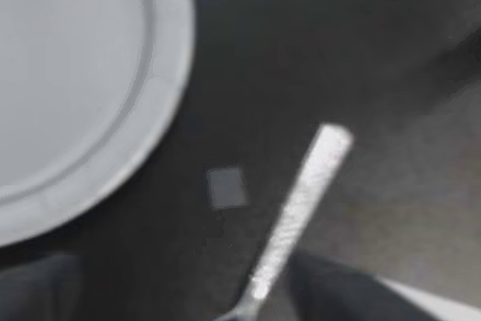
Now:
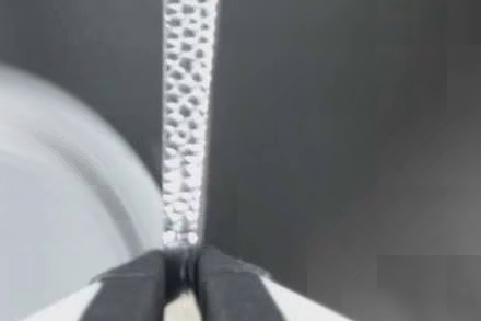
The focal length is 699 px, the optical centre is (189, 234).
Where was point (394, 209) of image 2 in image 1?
out of view
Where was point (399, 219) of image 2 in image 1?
out of view
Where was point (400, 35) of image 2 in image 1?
out of view
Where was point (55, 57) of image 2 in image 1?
out of view
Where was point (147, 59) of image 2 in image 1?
out of view
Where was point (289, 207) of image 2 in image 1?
out of view
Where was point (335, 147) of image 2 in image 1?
out of view
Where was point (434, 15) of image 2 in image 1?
out of view
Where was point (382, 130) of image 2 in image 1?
out of view
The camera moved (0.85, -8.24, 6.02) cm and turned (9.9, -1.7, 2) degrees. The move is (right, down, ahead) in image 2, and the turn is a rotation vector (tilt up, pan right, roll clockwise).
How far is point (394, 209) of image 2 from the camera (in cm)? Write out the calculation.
Match in image 1: out of view, so can't triangulate
Depth ~ 36.3 cm
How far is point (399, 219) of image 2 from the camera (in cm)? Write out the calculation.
Match in image 1: out of view, so can't triangulate
Depth ~ 36.1 cm
